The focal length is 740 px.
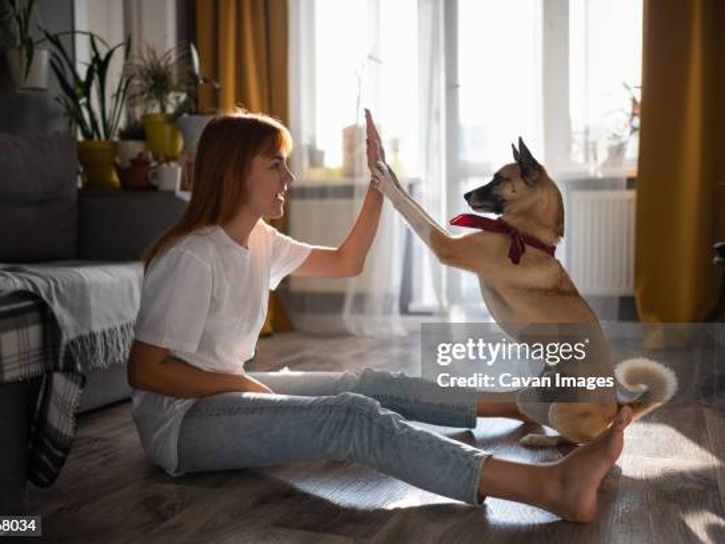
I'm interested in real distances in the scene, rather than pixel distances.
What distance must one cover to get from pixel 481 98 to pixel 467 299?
1.00 meters

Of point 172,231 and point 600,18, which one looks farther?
point 600,18

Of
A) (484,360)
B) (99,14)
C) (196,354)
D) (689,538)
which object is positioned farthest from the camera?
(99,14)

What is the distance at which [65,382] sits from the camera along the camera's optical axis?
4.13ft

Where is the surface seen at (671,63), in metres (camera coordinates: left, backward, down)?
(-1.37, -3.31, -0.93)

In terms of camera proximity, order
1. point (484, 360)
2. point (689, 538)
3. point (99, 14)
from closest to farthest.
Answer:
point (689, 538)
point (484, 360)
point (99, 14)

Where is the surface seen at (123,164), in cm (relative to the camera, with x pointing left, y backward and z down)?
(99, -303, -44)

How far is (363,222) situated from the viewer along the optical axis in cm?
181

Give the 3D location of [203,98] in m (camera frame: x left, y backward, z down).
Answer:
(0.88, -4.07, -0.96)

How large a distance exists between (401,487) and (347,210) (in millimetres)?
2516

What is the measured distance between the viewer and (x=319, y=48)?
3912 mm

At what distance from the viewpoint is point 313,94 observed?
3921 millimetres

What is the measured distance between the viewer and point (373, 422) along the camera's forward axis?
1.31 metres

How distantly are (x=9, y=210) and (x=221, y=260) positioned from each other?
1.24 metres

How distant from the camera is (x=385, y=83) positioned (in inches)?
147

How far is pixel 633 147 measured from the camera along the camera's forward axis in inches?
139

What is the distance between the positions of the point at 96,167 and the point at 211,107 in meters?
1.18

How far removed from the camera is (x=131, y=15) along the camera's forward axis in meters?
3.92

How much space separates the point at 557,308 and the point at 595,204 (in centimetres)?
194

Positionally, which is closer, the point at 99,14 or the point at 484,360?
the point at 484,360

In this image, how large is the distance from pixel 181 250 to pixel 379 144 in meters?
0.62

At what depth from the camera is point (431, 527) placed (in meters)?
1.27
